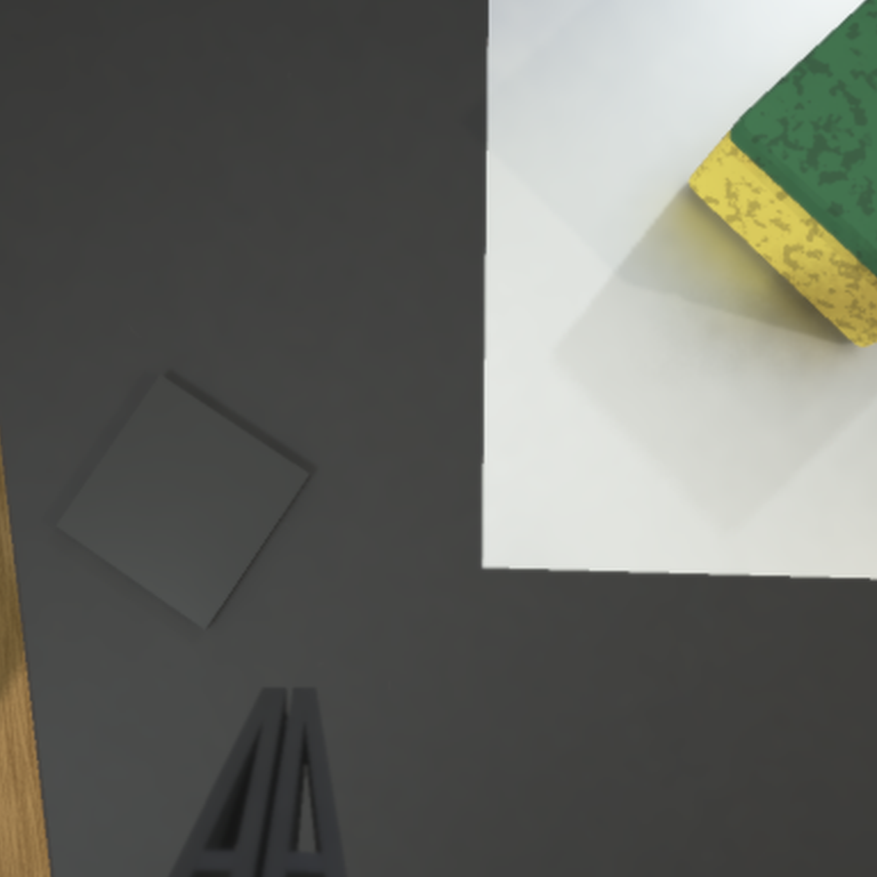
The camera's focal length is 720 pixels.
Along the gripper's forward direction, how far do the fingertips have left to the point at column 638, row 163?
13.5 centimetres.
What's the left-right and up-down distance between where the gripper is pointing and the point at column 638, row 163?
Right: 8.4 centimetres; up: 6.7 centimetres.
